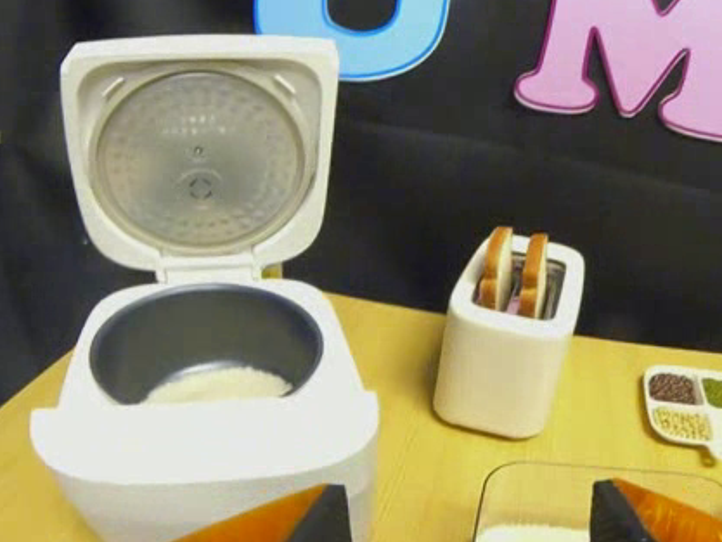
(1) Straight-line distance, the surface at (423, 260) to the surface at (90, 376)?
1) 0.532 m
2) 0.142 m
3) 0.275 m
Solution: 1
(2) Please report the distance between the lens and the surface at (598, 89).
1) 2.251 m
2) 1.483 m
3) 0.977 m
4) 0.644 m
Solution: 4
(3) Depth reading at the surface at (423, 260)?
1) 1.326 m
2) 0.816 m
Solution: 2
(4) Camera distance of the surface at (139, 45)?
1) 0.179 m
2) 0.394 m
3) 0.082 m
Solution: 2
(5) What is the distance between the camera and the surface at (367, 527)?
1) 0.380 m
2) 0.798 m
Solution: 1
